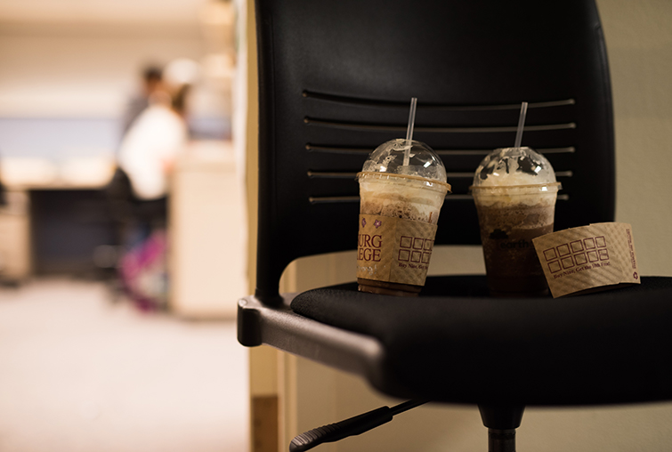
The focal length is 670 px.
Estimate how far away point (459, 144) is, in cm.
91.9
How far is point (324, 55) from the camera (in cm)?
84.7
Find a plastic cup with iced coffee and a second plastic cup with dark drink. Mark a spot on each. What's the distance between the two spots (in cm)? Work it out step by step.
Plastic cup with iced coffee: at (398, 217), depth: about 69.1 cm
Second plastic cup with dark drink: at (514, 217), depth: about 75.1 cm
Gap in the image plane: about 13.6 cm
Depth gap = 75.1 - 69.1 = 6.0 cm
Total distance = sqrt(gap in the image plane^2 + depth gap^2) = sqrt(13.6^2 + 6.0^2) = 14.9 cm
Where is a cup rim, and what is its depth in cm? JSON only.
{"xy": [519, 188], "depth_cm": 74.3}
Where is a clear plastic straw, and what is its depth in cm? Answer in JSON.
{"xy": [410, 130], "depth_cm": 75.9}
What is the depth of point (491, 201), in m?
0.764
